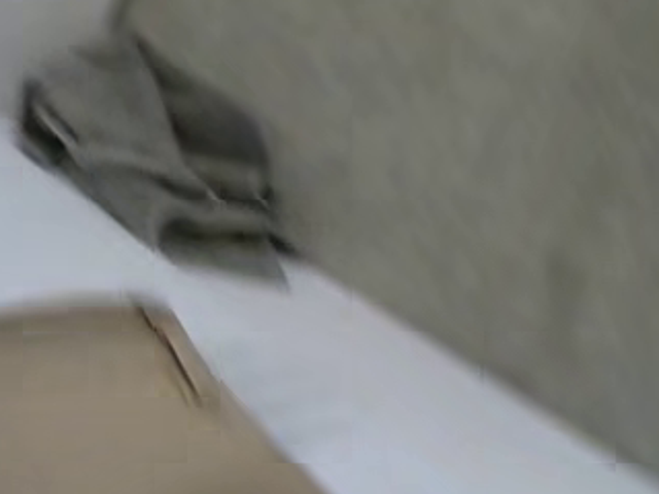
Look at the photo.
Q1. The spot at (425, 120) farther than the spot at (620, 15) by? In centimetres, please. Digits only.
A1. 10.0

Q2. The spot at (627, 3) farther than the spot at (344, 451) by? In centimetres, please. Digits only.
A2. 13.8

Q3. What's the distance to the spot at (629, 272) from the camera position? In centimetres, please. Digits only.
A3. 62.6

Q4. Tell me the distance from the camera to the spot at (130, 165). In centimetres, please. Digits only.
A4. 69.6

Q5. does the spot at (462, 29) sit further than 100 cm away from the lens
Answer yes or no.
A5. no

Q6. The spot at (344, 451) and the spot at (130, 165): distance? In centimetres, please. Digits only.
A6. 33.8

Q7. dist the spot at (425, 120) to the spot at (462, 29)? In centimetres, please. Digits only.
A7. 8.6

